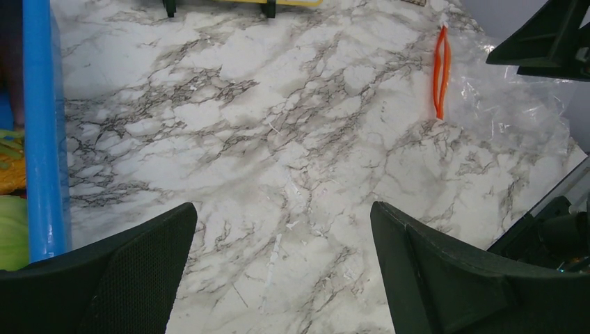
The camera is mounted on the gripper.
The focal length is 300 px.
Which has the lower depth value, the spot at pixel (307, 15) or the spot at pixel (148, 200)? The spot at pixel (148, 200).
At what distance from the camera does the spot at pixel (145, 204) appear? 332 millimeters.
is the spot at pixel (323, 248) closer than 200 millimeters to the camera No.
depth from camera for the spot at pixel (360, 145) 446 millimeters.
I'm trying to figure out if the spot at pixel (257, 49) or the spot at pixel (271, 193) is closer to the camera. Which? The spot at pixel (271, 193).
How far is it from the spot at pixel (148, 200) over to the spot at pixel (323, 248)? 211 millimeters.
